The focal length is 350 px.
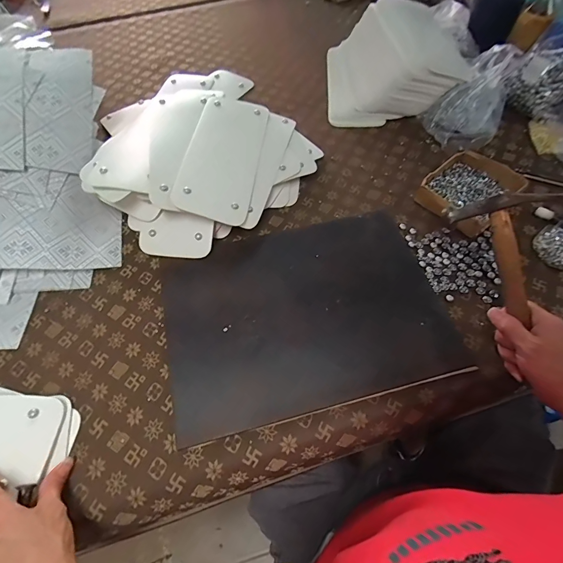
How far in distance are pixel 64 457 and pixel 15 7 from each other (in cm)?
142.5

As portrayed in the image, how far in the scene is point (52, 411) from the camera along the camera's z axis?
1.455 feet

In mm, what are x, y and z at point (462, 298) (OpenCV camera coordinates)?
(268, 25, 516)

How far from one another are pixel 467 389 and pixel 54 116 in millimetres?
775

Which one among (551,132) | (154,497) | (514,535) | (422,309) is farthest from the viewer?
(551,132)

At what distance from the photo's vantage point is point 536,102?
69.0cm

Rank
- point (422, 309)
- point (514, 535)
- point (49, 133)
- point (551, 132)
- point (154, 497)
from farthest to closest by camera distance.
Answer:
point (551, 132) → point (49, 133) → point (422, 309) → point (154, 497) → point (514, 535)

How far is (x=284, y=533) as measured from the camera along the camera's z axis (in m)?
0.482

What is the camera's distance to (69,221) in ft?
1.904

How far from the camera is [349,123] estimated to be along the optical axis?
741mm

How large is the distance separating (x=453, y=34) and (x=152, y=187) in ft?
2.378

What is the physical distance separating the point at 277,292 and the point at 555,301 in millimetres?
404

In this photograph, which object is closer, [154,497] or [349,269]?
[154,497]

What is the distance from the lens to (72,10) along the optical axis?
1049 mm

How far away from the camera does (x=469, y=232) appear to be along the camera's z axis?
57.2 cm

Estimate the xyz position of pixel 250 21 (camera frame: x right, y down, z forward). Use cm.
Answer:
(-8.3, -69.0, 92.3)

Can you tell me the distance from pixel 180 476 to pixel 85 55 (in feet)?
2.411

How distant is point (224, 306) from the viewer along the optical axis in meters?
0.521

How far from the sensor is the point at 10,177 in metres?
0.549

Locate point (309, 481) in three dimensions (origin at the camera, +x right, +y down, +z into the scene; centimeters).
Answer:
(4.1, 29.2, 50.9)

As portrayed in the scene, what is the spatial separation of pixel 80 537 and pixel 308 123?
0.755m

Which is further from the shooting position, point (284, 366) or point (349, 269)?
point (349, 269)

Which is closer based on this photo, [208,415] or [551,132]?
[208,415]
